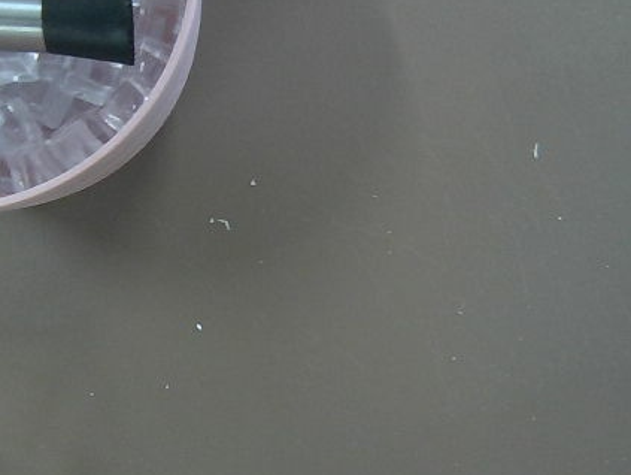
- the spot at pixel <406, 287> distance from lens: 36 cm
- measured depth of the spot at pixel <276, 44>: 37 cm
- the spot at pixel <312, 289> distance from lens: 36 cm
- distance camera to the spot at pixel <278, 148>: 37 cm
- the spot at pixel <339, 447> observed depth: 35 cm
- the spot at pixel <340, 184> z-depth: 36 cm
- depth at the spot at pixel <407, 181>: 36 cm
